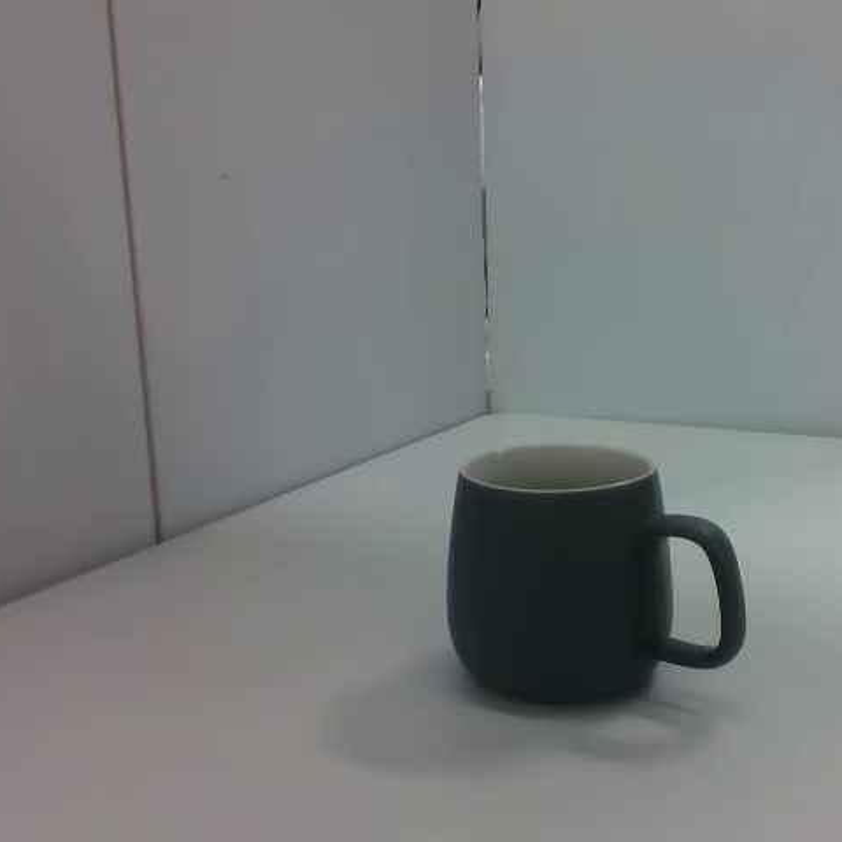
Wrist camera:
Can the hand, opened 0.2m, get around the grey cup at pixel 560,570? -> Yes
